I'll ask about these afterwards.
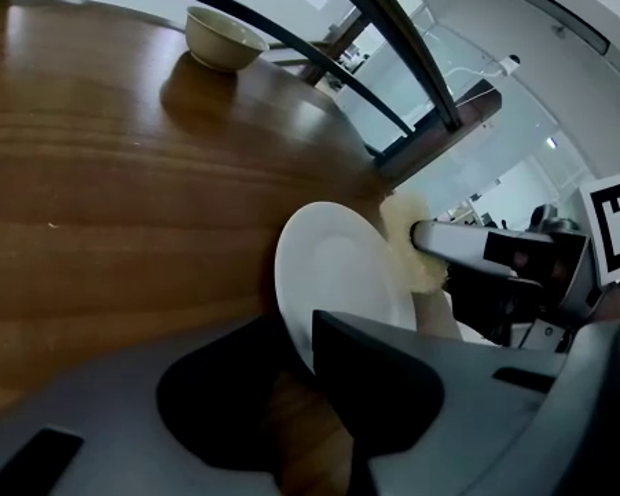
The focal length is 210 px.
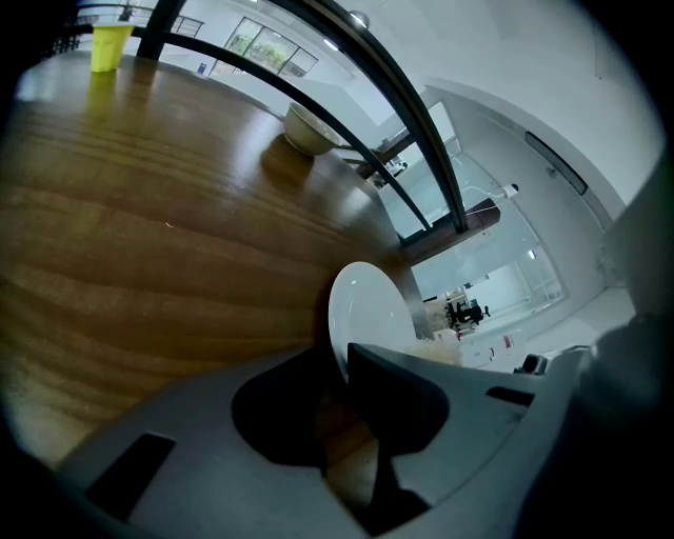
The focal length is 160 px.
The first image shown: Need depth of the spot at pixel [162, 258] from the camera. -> roughly 0.091 m
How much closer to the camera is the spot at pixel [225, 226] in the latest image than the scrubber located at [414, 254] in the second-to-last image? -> 0.067 m
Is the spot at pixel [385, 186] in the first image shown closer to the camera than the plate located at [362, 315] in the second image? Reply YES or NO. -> NO
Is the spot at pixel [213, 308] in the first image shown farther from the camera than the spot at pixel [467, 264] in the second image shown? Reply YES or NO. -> NO
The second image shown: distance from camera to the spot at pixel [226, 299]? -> roughly 0.081 m
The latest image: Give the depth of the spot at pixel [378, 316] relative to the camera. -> roughly 0.167 m
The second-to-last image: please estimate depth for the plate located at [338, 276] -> roughly 0.158 m
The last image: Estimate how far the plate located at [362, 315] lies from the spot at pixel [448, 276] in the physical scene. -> roughly 3.207 m
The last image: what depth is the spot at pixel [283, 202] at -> roughly 0.152 m
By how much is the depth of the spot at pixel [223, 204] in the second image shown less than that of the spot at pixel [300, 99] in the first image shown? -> 0.194 m
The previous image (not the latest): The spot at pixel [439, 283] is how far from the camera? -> roughly 0.159 m
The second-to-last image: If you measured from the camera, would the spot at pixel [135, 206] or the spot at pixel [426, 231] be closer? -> the spot at pixel [135, 206]
